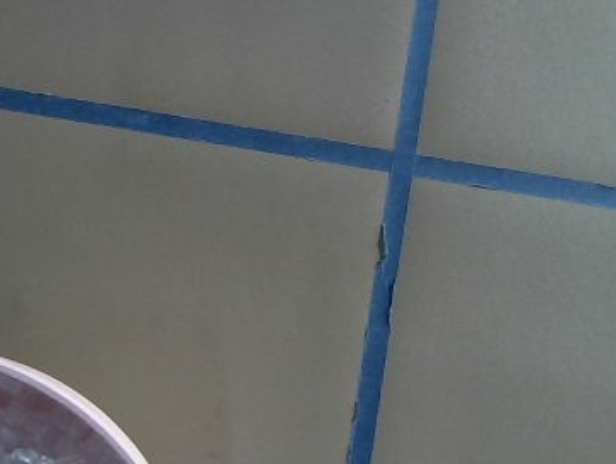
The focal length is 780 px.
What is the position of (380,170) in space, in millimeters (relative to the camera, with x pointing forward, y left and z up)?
(357, -33, 28)

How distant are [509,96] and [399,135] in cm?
5.3

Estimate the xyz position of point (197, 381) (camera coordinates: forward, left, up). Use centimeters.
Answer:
(35.0, 4.9, -6.6)

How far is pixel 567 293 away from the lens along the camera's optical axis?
1.192ft

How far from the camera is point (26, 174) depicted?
0.34 metres

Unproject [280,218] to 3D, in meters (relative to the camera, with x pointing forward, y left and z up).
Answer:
(0.354, 0.012, 0.006)

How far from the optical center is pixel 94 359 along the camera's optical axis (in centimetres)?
34.7

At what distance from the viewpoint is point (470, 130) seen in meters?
0.36

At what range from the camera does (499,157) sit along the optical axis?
14.23 inches

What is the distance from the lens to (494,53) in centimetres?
36.2

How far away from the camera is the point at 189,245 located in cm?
35.1

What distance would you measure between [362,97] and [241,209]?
0.245 feet

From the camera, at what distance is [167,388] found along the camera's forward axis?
349 millimetres

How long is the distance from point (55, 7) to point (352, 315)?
0.20m

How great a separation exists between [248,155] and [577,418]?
0.18 metres

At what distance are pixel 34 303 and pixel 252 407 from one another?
10.7cm

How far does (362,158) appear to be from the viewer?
357 millimetres

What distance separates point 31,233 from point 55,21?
0.323 ft
